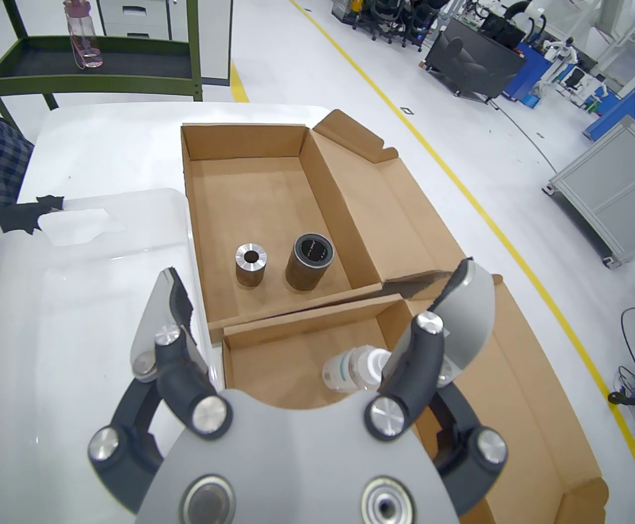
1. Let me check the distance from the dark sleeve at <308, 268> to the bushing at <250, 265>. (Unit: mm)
Around 69 millimetres.
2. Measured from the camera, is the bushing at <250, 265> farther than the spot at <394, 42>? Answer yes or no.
No.
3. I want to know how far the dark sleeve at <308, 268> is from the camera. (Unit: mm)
Around 285 millimetres.
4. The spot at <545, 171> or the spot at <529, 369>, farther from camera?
The spot at <545, 171>.
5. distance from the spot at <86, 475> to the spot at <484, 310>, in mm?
Around 354 millimetres.
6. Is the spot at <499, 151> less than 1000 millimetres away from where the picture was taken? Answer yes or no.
No.
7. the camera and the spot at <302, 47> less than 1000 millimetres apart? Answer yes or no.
No.
